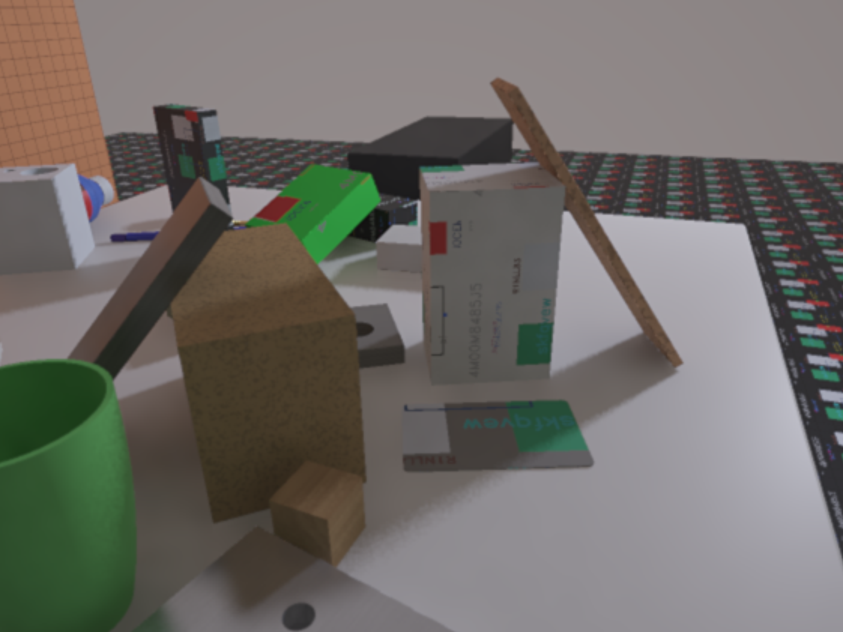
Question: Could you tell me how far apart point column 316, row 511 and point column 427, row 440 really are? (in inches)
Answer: 3.5

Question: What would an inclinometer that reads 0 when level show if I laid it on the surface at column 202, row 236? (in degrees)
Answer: 90

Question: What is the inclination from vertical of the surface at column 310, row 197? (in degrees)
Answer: 66

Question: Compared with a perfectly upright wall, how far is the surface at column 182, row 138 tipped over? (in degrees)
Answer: 0

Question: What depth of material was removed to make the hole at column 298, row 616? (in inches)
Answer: 0.4

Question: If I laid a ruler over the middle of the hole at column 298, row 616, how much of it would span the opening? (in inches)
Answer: 0.4

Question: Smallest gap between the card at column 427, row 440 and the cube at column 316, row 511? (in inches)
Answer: 1.5

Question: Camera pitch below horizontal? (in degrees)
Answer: 25

